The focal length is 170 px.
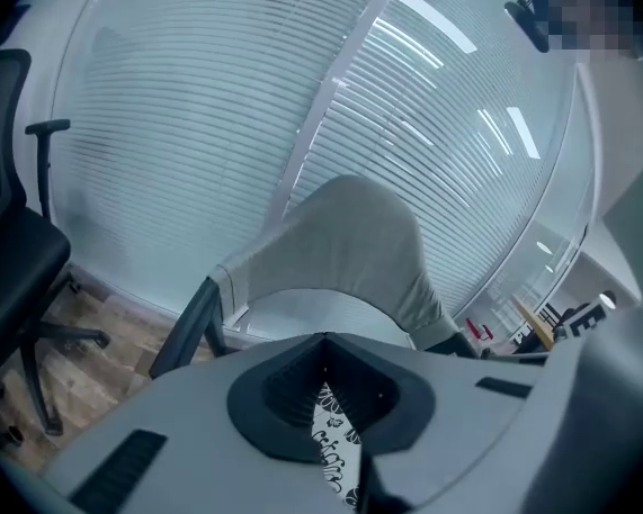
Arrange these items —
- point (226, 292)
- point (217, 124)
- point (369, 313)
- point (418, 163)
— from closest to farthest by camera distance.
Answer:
1. point (226, 292)
2. point (217, 124)
3. point (418, 163)
4. point (369, 313)

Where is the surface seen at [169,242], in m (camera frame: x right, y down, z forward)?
(-0.448, -0.040, 0.401)

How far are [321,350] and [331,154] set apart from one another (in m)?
0.410

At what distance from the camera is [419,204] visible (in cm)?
46.2

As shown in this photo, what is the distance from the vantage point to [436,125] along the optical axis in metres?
0.345

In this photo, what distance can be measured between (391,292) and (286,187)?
370 millimetres

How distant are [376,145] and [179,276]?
0.697 meters

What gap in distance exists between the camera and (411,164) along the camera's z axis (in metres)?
0.401

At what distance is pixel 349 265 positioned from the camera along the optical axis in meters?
0.385

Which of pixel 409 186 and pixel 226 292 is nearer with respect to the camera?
pixel 226 292

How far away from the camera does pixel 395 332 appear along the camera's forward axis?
0.784 m

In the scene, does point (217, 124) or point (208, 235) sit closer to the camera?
point (217, 124)

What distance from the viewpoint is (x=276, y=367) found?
0.066 m

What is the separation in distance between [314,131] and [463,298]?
3.312 ft

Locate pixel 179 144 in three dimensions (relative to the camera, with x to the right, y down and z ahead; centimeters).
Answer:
(-34.8, -27.4, 29.4)

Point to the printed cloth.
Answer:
[336, 447]

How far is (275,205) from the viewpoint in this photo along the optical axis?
0.406 metres

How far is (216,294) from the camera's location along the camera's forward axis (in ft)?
0.572
